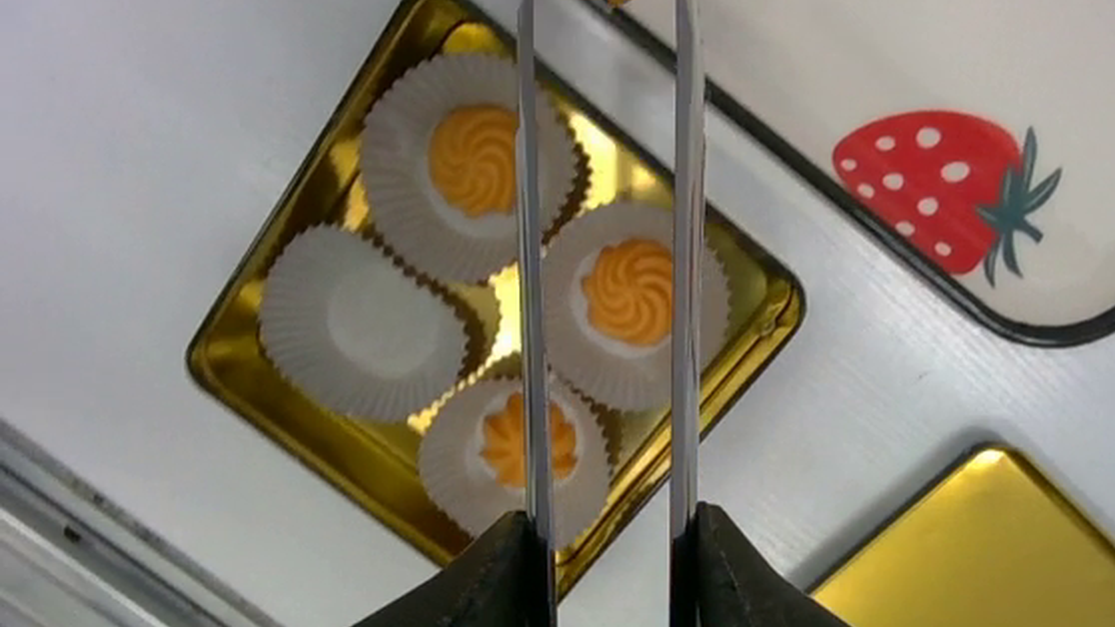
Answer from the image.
Input: How wide is the white pleated paper cup at <352, 330>, so I know how far to open the claw? Round it. Don't use digits.
Output: Eight centimetres
Input: How far apart, point to point, are the rectangular gold-lined tin at <366, 460> and the white pleated paper cup at <352, 330>? Round it. Don't use digits.
Output: Six centimetres
